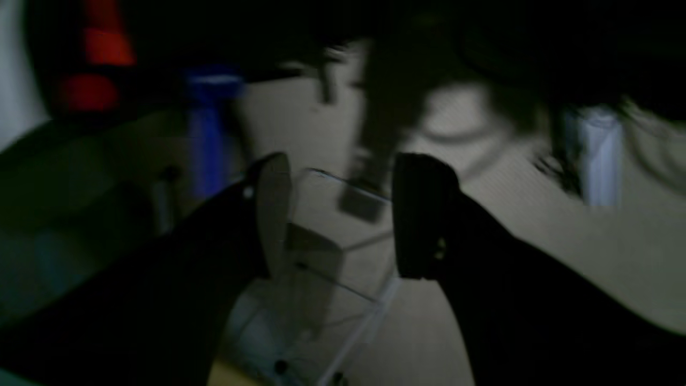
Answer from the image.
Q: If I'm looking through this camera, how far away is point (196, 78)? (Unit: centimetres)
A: 20.7 cm
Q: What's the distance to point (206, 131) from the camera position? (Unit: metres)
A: 0.235 m
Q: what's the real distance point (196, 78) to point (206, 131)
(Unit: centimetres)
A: 4.3 cm
